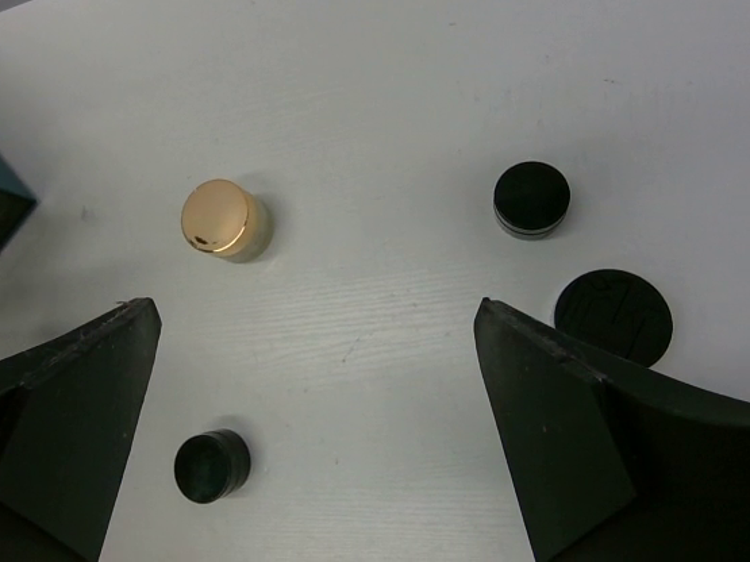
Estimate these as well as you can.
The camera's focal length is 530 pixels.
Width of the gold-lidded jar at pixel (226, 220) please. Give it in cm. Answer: 6.8cm
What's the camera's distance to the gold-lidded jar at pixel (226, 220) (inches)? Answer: 15.0in
